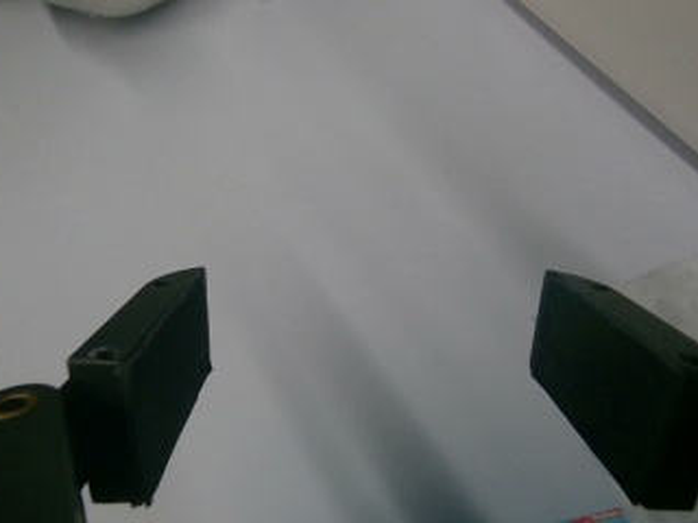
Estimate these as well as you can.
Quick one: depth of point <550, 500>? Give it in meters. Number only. 0.154
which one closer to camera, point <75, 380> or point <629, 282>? point <75, 380>
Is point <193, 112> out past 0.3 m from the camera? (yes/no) no
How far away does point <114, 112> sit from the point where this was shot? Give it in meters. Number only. 0.250
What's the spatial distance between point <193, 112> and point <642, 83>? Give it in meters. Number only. 0.206
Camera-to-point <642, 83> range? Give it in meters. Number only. 0.199
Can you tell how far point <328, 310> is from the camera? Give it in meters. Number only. 0.189
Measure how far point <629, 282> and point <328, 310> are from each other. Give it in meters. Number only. 0.114
